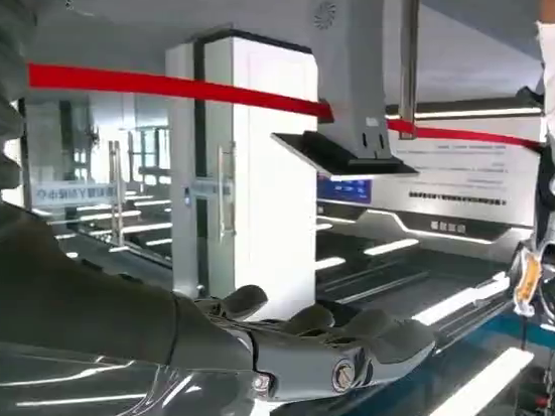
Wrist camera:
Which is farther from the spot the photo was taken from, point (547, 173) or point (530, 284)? point (530, 284)
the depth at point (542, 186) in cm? approx. 162 centimetres
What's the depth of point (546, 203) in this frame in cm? approx. 161 centimetres
